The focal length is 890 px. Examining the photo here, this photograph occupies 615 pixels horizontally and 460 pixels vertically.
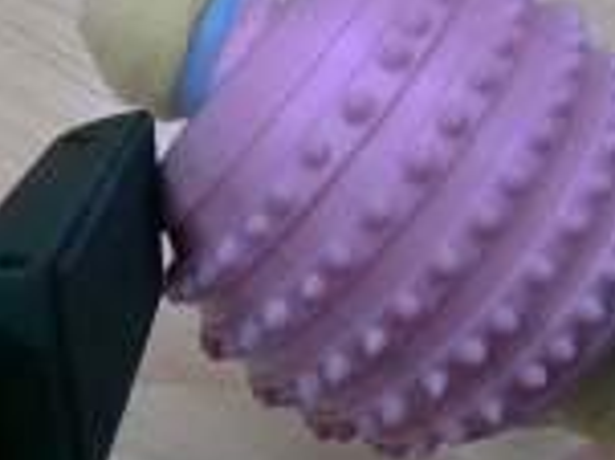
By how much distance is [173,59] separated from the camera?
0.091 meters

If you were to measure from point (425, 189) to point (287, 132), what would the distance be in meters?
0.014

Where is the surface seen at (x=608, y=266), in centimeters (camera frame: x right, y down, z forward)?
(2.9, 0.3, 8.4)

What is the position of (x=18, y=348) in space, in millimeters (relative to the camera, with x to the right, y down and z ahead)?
(-23, 9, 71)

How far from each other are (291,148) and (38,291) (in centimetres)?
2.6

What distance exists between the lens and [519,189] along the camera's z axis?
79 mm

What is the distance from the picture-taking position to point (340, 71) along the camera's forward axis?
8.2 cm

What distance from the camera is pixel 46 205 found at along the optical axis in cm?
8.0

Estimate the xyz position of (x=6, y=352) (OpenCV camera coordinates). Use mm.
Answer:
(-24, 9, 71)

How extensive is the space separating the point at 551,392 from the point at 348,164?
0.102 ft

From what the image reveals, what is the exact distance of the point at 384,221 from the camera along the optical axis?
7.9 centimetres

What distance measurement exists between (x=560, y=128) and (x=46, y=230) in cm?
4.7

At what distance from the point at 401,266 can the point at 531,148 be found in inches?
0.63

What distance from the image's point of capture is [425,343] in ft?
0.276

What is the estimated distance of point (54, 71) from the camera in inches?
8.84

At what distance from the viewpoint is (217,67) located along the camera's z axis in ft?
0.296

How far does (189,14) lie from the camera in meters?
0.089
